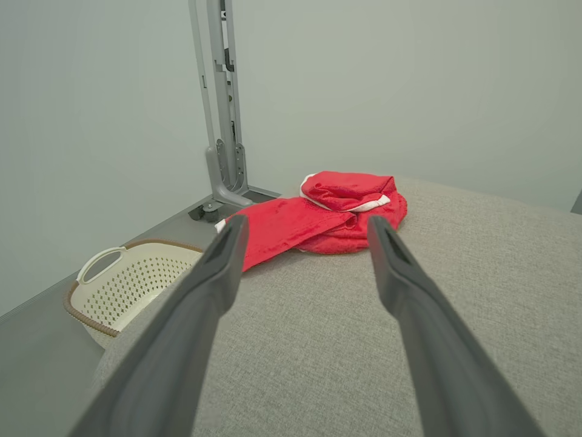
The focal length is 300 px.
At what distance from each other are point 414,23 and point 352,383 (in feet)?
2.409

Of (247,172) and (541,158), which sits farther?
(247,172)

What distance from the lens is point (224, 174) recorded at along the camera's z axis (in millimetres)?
1115

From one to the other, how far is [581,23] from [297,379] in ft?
2.548

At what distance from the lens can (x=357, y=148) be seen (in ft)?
2.766

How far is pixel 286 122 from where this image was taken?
91.7 centimetres

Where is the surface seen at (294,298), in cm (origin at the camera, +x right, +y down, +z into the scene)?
(0.3, 7.6, 28.2)

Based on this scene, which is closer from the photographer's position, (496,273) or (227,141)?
(496,273)

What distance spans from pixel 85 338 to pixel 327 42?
35.56 inches

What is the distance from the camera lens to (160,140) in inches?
32.26

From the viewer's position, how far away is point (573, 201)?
25.18 inches

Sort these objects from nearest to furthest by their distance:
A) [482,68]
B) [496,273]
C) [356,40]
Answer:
[496,273] < [482,68] < [356,40]

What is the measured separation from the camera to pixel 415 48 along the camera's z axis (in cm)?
65.6

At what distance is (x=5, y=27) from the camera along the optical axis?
48.6 centimetres

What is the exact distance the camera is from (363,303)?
0.890 feet

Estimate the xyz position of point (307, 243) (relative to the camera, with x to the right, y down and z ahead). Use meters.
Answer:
(0.018, 0.027, 0.325)

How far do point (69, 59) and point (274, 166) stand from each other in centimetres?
60.7

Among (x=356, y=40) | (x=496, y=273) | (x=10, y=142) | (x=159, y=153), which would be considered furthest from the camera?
(x=159, y=153)

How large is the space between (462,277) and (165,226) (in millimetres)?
845

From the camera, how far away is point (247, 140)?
1.025 meters

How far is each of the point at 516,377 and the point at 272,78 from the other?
876 mm

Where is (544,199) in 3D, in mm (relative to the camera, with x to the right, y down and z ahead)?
(597, -43, 667)
